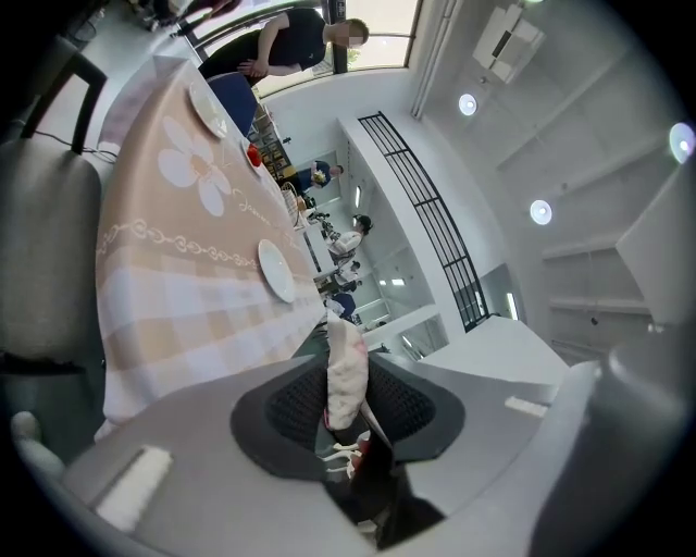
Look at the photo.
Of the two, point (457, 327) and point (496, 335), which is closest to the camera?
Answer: point (496, 335)
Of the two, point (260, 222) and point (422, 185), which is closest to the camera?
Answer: point (260, 222)
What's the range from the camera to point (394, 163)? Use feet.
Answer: 11.1
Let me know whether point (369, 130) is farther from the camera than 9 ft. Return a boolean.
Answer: True
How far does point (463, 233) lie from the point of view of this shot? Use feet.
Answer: 10.7
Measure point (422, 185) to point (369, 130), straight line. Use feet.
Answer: 6.5
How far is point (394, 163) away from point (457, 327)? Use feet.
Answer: 13.1
